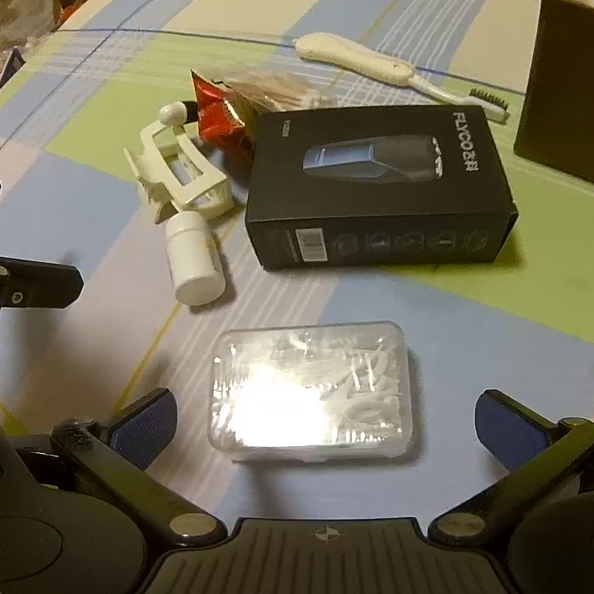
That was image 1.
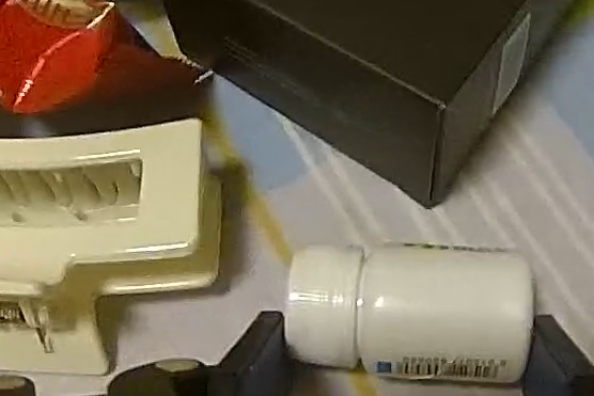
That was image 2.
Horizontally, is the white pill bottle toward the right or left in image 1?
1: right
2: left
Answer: 2
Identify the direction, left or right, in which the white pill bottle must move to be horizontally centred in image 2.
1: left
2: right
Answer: 1
